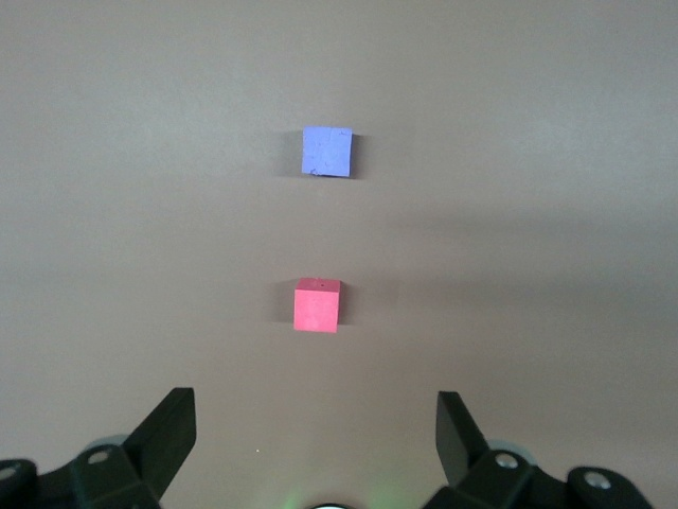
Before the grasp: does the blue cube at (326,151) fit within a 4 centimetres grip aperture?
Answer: No.
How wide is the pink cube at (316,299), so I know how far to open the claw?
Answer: 6.0 centimetres.
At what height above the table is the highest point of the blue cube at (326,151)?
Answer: 5.8 centimetres.
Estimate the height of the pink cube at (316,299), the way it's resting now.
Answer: 5.7 centimetres.
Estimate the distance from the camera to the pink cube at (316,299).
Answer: 56.2 centimetres.
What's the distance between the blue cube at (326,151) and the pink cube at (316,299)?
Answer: 19.7 centimetres.
